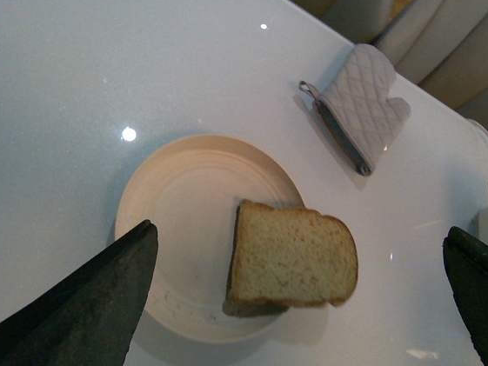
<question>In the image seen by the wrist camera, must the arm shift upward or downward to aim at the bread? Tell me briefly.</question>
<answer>It's down.</answer>
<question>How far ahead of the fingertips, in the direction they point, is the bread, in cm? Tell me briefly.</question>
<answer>19.1 centimetres in the pointing direction.</answer>
